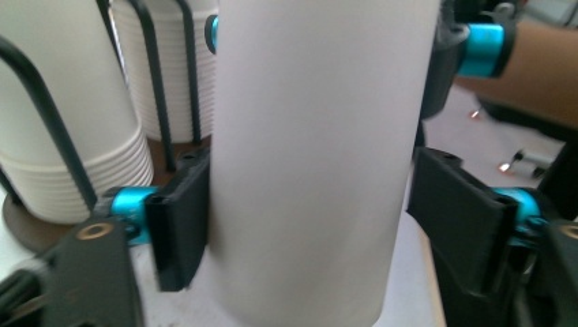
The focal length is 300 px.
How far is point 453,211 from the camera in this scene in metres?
0.079

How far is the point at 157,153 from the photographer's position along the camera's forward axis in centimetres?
23.6

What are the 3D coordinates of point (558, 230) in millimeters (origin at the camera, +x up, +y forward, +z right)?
(-15, 64, 59)

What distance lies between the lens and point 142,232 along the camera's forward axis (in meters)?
0.076

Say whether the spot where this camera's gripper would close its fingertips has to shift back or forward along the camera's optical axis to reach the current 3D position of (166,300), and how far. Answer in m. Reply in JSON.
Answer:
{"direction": "forward", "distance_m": 0.051}

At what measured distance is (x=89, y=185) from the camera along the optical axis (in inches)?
5.84

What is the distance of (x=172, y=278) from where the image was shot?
78 mm

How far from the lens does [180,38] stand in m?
0.196

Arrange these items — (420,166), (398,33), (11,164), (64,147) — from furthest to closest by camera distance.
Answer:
1. (11,164)
2. (64,147)
3. (420,166)
4. (398,33)

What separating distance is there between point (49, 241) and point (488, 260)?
210 millimetres

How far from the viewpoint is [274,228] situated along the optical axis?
72mm

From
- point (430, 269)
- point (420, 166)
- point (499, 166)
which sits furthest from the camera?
point (499, 166)

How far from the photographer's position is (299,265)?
0.243 ft

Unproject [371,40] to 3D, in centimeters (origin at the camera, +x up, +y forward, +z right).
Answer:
(2.5, 6.0, 1.7)

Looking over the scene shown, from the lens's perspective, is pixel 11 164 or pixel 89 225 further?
pixel 11 164

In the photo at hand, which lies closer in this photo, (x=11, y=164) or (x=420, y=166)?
(x=420, y=166)

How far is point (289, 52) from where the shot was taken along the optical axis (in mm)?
61

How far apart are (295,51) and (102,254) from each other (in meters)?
0.056

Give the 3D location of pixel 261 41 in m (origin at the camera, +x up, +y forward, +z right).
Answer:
(0.026, 0.063, -0.006)

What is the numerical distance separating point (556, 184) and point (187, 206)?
0.430 m

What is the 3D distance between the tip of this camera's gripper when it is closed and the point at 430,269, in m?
0.140

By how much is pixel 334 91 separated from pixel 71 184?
0.539 ft

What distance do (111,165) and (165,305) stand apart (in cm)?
8.5

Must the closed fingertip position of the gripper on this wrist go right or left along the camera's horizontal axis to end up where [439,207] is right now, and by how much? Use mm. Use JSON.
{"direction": "right", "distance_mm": 34}

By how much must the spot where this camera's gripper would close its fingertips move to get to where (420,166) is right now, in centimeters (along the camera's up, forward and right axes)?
(0.6, -2.1, 3.2)

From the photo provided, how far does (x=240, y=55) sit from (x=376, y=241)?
0.058 meters

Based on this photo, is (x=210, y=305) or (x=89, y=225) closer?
(x=89, y=225)
